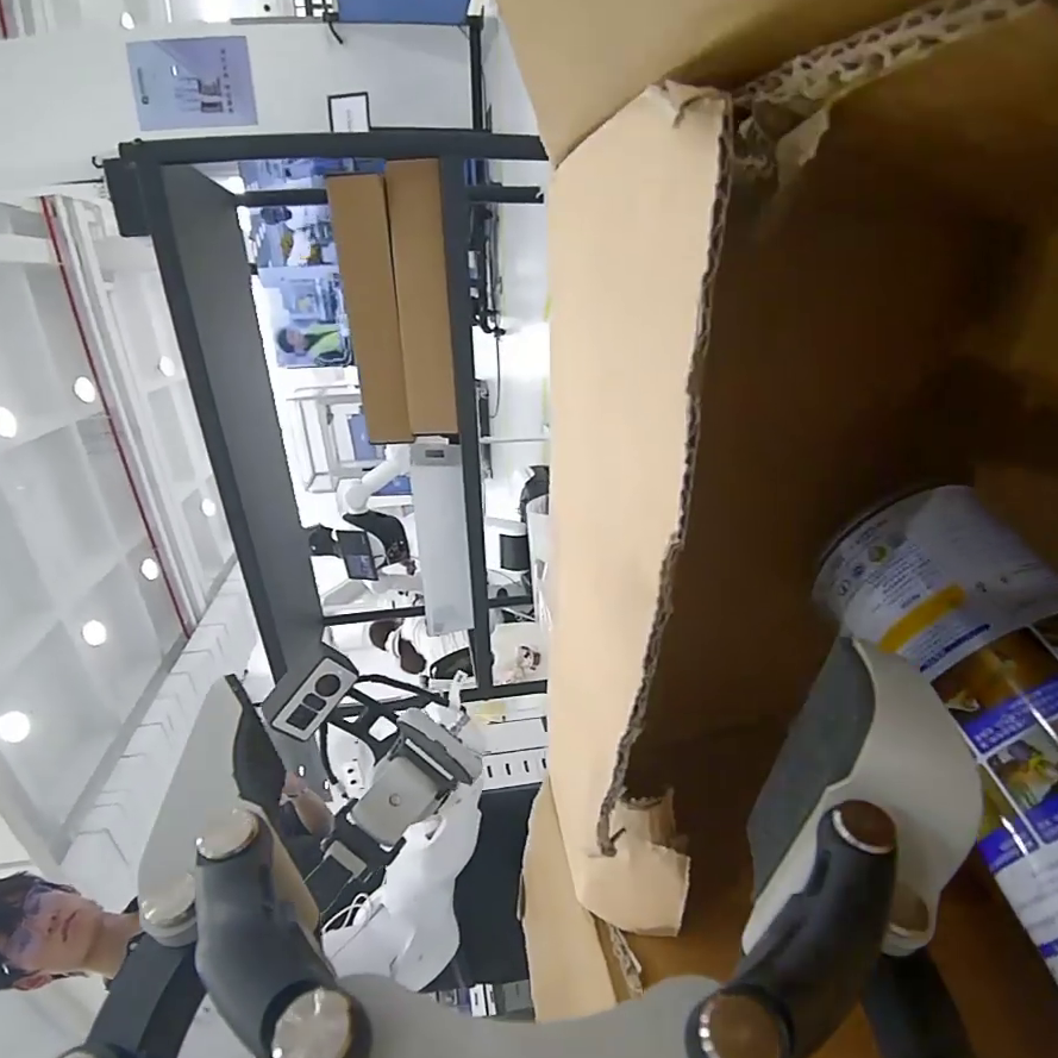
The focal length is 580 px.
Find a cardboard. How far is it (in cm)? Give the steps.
Location: (358, 200)
Edges: (354, 175), (387, 443)
Size in the image = √((387 - 354)² + (443 - 175)²) = 270 px
True size ≈ 31.2 cm
Distance = focal length × true size / size in the image = 580 × 31.2 / 270 = 67.0 cm
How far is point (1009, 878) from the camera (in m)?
0.148
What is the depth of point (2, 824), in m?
3.363
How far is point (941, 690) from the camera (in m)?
0.162
